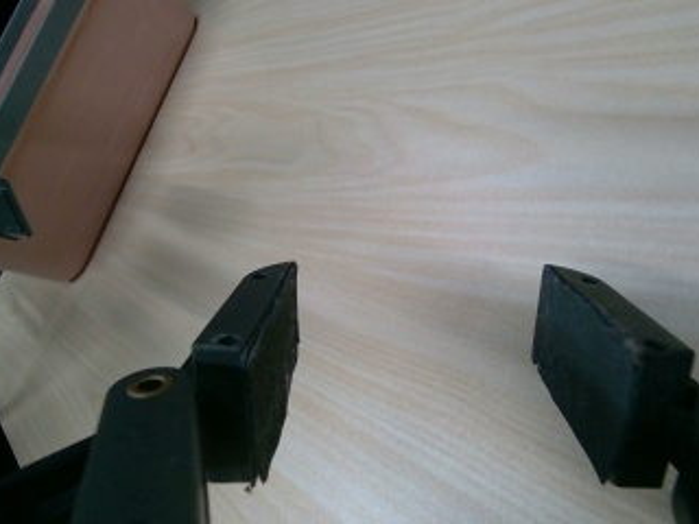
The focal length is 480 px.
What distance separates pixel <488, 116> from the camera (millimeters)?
The depth is 167 mm.
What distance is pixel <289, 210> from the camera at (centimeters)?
Somewhere near 22.5 cm.
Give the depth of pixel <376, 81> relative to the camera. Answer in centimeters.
Looks like 21.6 cm.
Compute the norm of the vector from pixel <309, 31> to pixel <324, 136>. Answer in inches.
Approximately 3.4 in.
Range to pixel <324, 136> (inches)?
Pixel <324, 136> sits about 9.0 in away.
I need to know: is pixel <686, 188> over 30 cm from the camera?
no
